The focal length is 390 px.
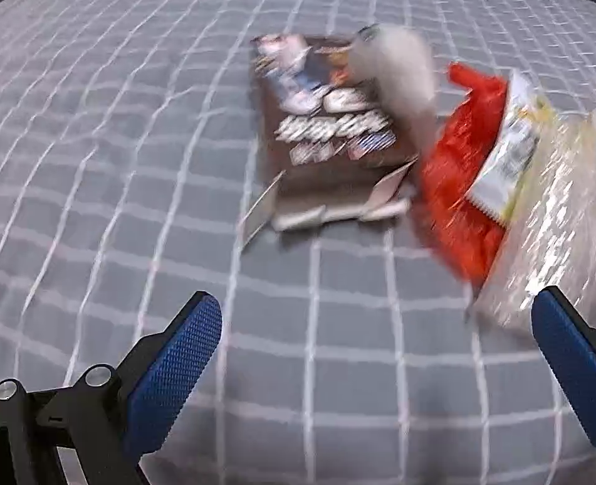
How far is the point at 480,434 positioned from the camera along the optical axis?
0.576 feet

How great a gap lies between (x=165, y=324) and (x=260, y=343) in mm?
54

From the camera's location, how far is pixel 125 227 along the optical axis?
242 mm

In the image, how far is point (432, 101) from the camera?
218 mm

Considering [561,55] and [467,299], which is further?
[561,55]

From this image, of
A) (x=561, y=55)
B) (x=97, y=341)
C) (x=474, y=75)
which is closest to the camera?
(x=97, y=341)

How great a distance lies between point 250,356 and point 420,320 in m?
0.10

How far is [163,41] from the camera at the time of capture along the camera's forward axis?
385 mm

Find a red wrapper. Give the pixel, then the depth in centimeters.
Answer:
(459,179), 22.1 centimeters

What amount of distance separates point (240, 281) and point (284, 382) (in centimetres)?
6.5

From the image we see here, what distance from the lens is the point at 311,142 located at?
231mm

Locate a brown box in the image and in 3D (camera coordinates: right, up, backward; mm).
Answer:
(326,130), at (17, 71, -237)

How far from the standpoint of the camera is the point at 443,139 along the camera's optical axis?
0.24 meters

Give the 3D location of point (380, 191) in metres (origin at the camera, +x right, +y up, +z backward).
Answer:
(0.051, 0.032, -0.234)

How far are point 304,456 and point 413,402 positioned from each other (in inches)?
2.53

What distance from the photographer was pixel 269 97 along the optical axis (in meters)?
0.25

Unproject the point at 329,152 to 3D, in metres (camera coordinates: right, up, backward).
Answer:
(0.018, 0.054, -0.228)

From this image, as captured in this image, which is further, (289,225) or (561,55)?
(561,55)

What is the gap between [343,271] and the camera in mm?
236
